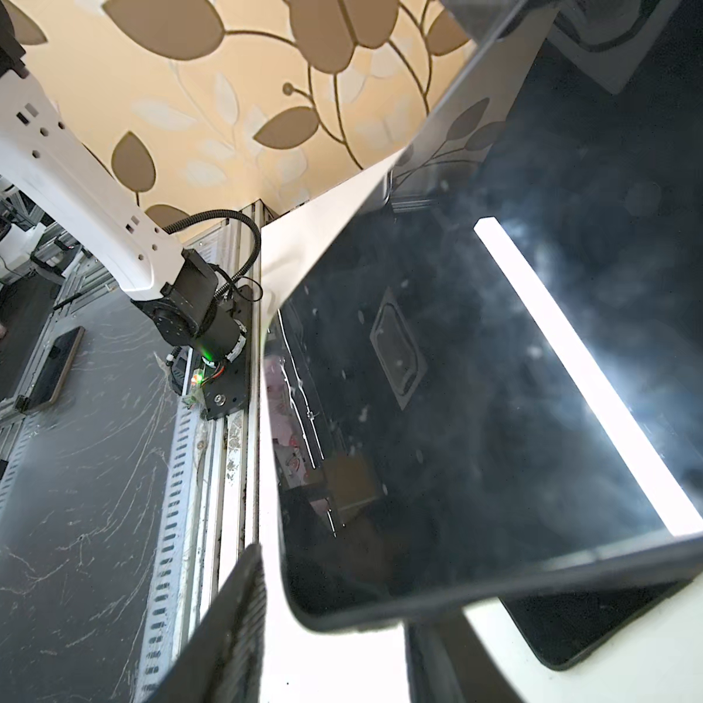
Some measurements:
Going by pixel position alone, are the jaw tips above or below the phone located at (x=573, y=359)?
below
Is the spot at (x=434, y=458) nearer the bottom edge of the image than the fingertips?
no
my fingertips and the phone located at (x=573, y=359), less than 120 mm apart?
yes
